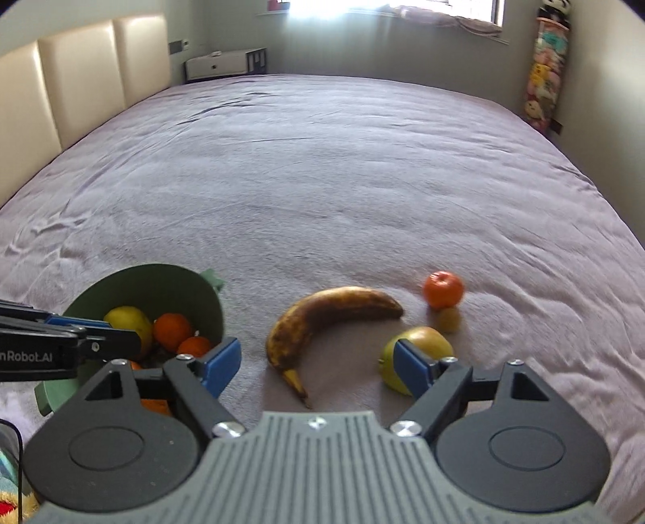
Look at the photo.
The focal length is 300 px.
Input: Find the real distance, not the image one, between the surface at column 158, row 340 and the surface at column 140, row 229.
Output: 25.0 cm
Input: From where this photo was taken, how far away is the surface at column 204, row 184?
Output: 53.4 cm
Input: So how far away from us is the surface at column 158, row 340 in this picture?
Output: 27.9 cm
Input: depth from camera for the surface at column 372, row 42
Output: 165.5 cm
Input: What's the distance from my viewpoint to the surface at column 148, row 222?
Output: 45.2 cm
